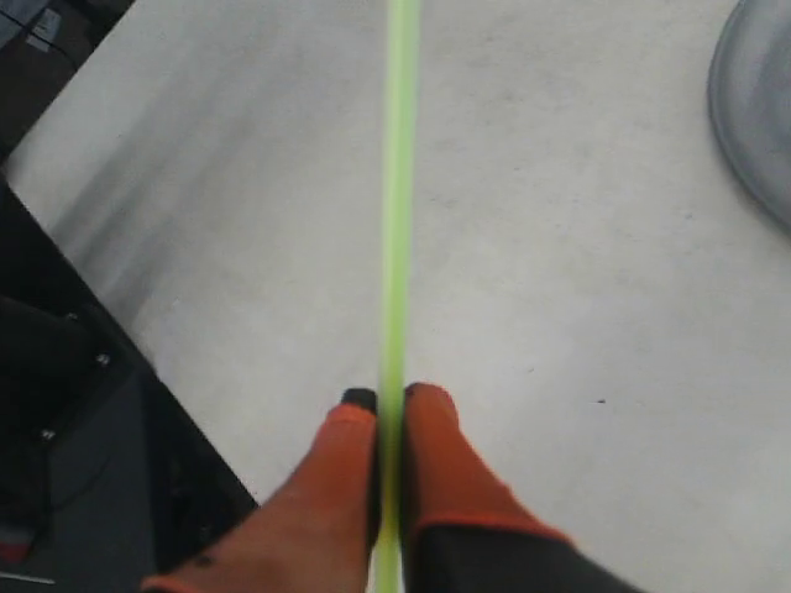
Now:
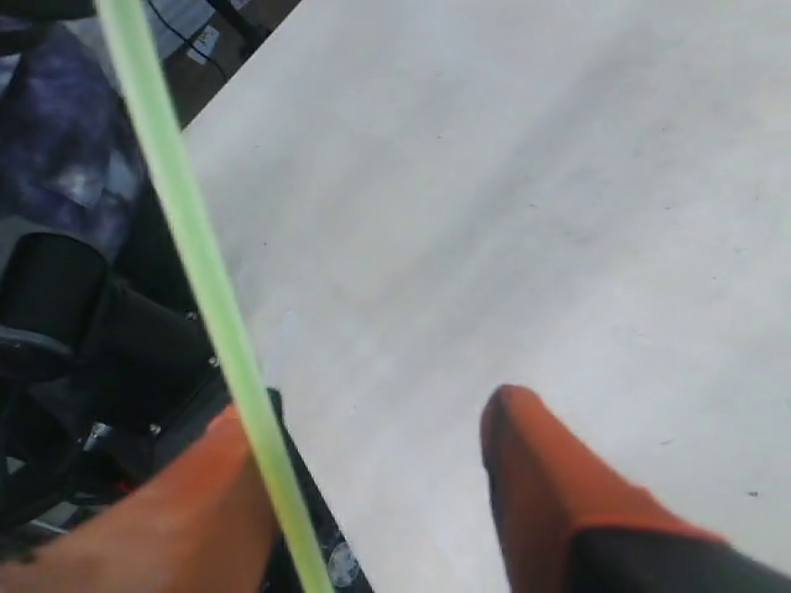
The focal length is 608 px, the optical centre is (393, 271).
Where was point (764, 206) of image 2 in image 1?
[589, 161]
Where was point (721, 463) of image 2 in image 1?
[570, 379]
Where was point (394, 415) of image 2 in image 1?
[293, 384]
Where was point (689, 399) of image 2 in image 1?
[542, 330]
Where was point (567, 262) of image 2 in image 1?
[435, 225]
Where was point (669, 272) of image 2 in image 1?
[519, 225]
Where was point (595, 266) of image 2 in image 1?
[458, 226]
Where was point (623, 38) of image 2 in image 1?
[466, 17]
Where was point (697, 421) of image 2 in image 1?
[549, 347]
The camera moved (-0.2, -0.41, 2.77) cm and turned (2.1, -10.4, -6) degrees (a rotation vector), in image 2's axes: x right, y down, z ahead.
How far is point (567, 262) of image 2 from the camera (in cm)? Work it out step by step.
Same point in image 1: (435, 225)
Lens distortion: small
With the camera's turn undone = (435, 225) rotated by (-2.1, 10.4, 6) degrees = (552, 257)
Parallax in x = 552 - 567 = -15 px
Pixels from centre = 552 - 393 = 159 px
Depth = (focal length * move right - pixels from centre * move ahead) / parallax = (608 * (-0.2) - 159 * 2.77) / (-15) = (-121.6 - 440.43) / (-15) = -562.03 / (-15) = 37.5 cm
